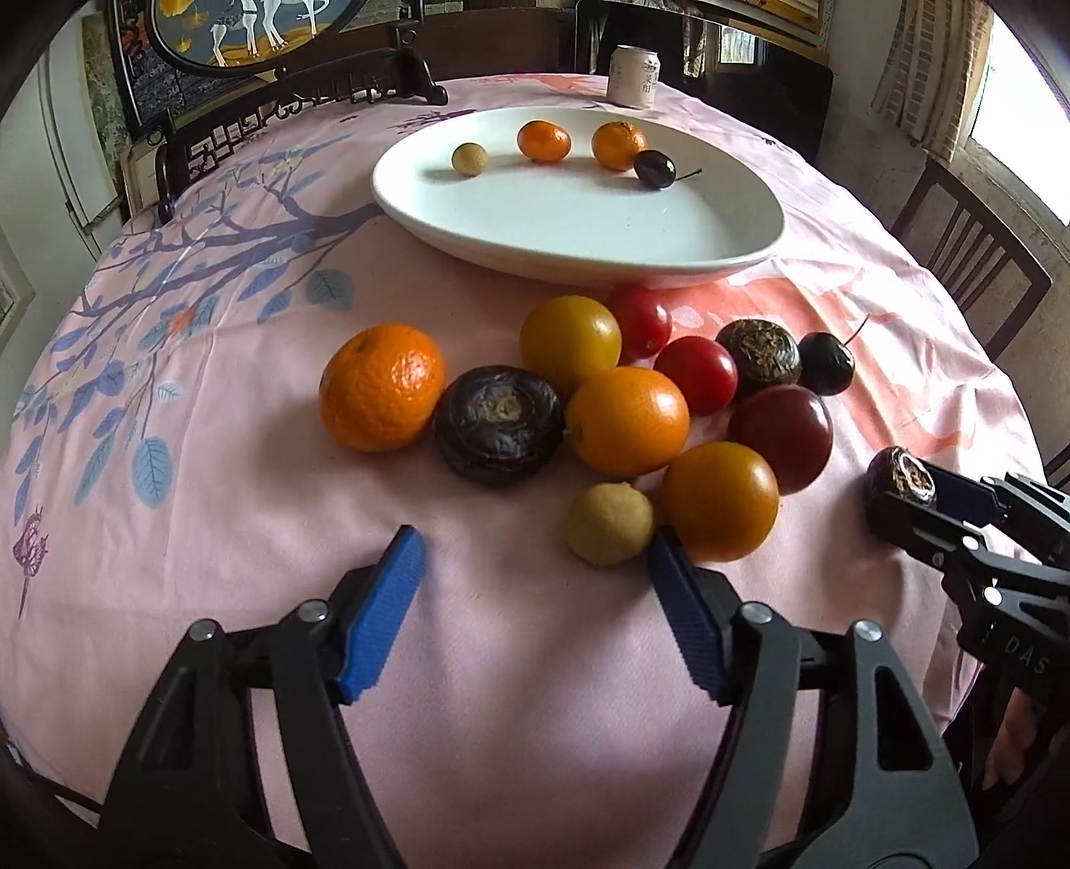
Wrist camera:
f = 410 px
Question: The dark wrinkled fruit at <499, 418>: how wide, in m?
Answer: Roughly 0.039 meters

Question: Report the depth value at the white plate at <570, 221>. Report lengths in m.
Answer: Roughly 0.211 meters

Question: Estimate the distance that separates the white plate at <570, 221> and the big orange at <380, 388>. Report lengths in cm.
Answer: Roughly 15.5 centimeters

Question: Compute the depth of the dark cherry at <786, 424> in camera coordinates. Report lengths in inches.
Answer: Roughly 4.4 inches

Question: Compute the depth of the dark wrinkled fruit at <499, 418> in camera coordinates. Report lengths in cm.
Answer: Roughly 12.5 centimeters

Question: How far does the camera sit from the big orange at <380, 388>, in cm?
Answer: Roughly 11.4 centimeters

